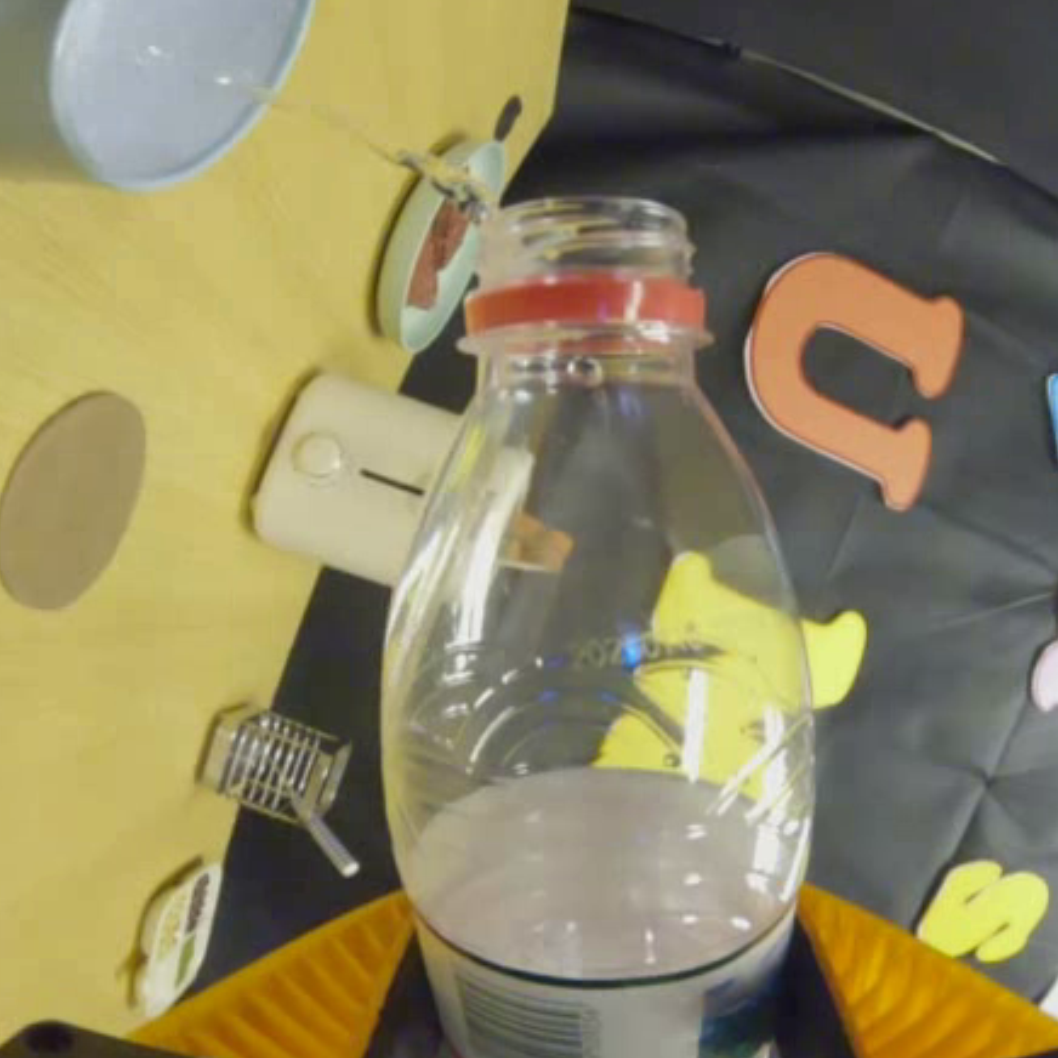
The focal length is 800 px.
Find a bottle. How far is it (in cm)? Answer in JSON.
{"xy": [595, 697], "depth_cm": 9.1}
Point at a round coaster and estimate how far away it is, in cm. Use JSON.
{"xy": [69, 498], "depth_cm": 24.4}
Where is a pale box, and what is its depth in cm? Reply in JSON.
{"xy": [340, 474], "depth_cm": 44.2}
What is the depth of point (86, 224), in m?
0.18
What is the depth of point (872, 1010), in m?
0.09
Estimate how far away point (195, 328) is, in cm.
28.6
